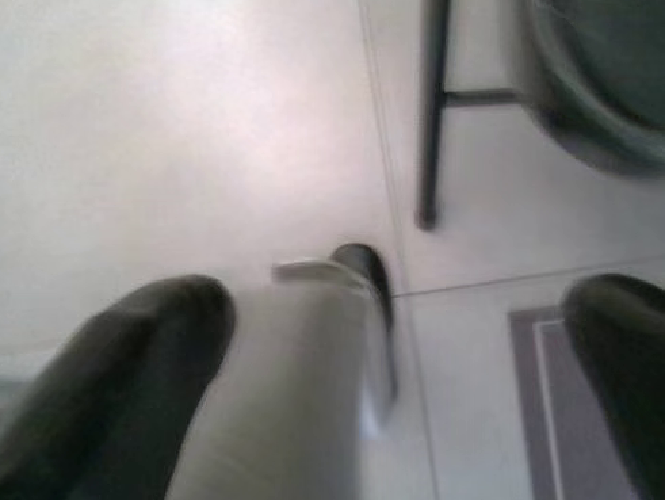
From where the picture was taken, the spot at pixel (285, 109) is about 60 centimetres away.
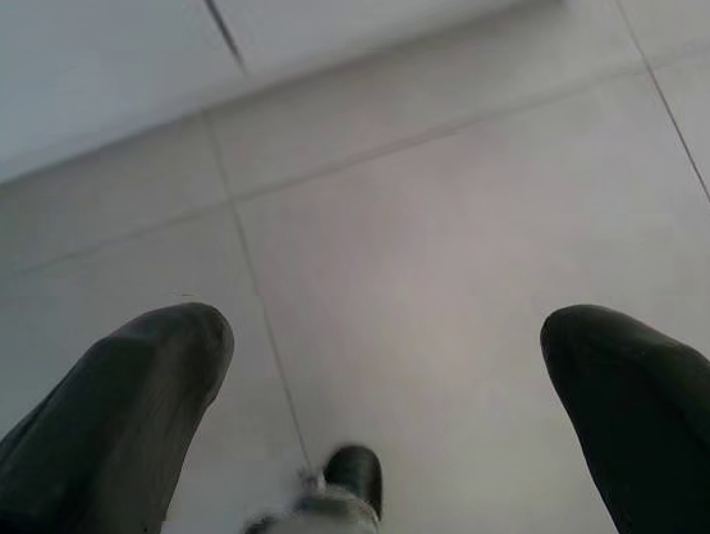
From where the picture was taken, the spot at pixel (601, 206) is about 62 centimetres away.
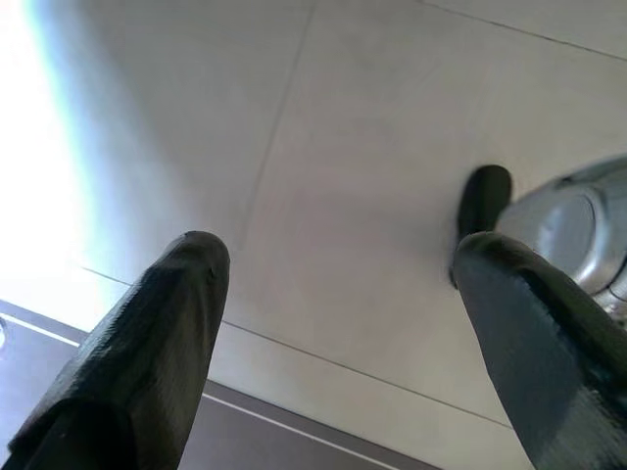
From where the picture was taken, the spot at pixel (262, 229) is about 61 centimetres away.
